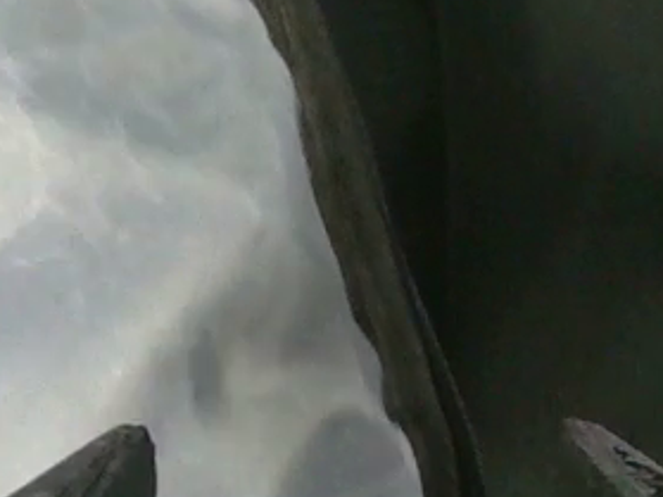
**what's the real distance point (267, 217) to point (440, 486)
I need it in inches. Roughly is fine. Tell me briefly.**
Straight-line distance, point (267, 217) to point (440, 486): 2 inches.

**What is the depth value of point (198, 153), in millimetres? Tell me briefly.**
From the lens, point (198, 153) is about 161 millimetres away.

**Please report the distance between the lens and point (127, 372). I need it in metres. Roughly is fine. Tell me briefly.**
From the viewpoint of this photo, point (127, 372) is 0.17 metres away.

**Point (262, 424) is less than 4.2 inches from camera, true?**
No

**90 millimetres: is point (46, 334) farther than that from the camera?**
Yes

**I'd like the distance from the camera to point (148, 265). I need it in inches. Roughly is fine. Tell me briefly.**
The estimated depth of point (148, 265) from the camera is 6 inches.

